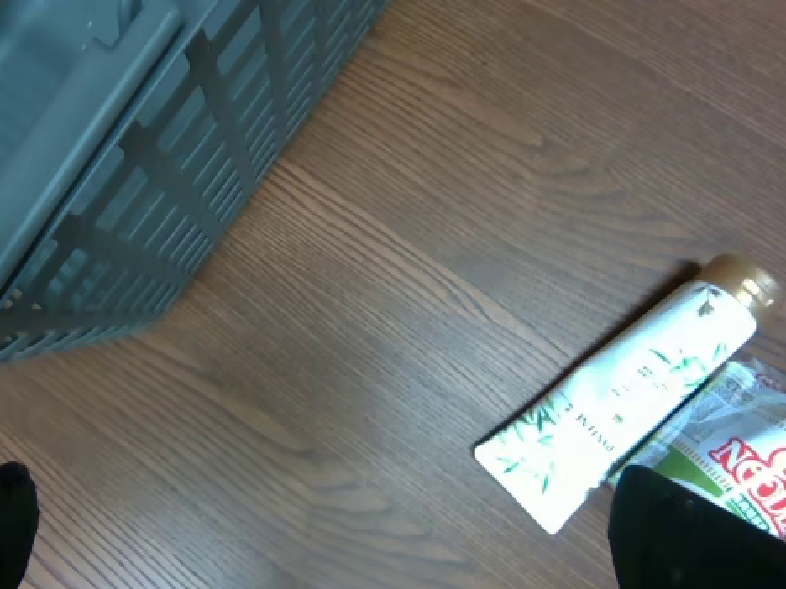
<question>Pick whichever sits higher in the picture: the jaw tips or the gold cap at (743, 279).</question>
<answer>The gold cap at (743, 279)</answer>
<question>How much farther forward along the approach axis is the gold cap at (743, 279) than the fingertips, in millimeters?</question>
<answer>245 millimeters</answer>
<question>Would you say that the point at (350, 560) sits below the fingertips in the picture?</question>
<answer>Yes</answer>
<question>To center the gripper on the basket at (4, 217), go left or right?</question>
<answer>Left</answer>
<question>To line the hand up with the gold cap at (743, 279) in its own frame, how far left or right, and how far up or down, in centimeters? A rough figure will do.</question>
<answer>Right: 27 centimeters, down: 6 centimeters</answer>
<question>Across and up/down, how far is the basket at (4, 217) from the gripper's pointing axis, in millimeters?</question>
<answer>Left: 79 millimeters, up: 31 millimeters</answer>
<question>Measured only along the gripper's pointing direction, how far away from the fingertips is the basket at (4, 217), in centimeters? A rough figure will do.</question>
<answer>6 centimeters</answer>
